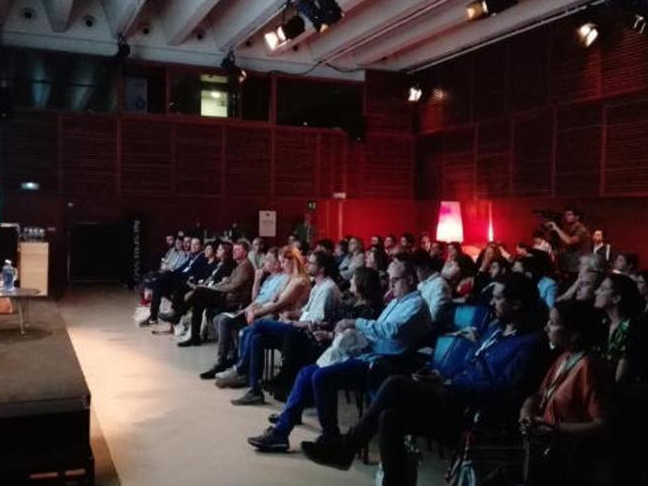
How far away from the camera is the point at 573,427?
2650 mm

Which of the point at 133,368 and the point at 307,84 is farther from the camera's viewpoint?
the point at 307,84

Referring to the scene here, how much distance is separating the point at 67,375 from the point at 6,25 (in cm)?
912

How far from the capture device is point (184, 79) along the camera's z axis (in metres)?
12.4

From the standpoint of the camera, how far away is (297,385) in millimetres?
4005

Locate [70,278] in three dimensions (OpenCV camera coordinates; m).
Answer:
(-4.76, 0.66, 11.84)

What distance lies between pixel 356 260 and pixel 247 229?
5.46m

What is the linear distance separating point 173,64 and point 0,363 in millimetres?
8903

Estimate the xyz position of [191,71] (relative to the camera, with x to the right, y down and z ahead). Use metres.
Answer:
(-2.53, -3.30, 12.24)

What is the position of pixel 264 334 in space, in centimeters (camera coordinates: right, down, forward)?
(-46, 71, 497)

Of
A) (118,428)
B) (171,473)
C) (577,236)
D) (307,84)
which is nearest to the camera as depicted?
(171,473)

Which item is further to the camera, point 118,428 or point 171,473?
point 118,428

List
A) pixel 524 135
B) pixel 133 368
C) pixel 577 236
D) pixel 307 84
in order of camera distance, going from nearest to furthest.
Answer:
pixel 133 368 → pixel 577 236 → pixel 524 135 → pixel 307 84

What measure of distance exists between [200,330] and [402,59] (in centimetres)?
838

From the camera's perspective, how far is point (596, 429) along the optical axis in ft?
8.57

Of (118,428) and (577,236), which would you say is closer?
(118,428)

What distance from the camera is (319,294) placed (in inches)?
196

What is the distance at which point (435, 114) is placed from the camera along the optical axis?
521 inches

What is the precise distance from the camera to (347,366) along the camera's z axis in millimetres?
3885

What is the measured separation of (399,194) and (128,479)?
1100cm

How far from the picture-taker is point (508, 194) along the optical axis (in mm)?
11244

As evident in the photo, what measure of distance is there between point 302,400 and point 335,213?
9.63 m

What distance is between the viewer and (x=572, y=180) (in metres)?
10.1
